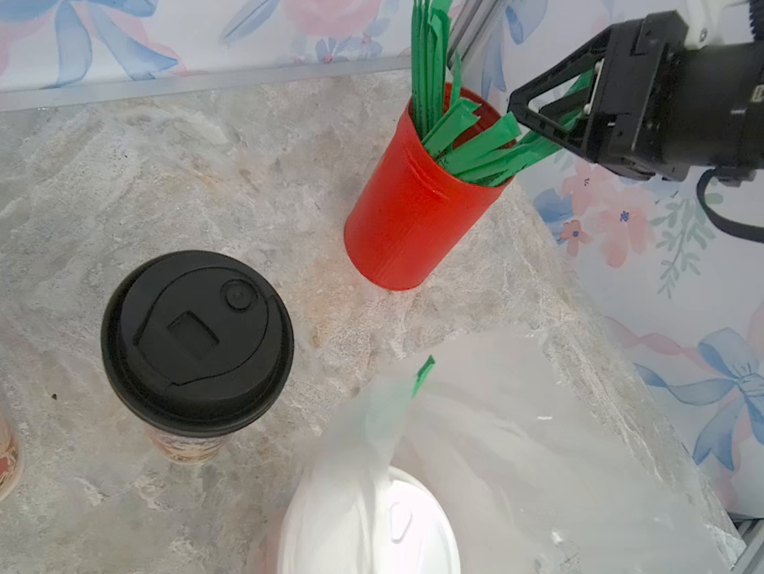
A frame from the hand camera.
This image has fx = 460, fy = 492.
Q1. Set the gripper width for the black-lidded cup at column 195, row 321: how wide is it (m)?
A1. 0.083

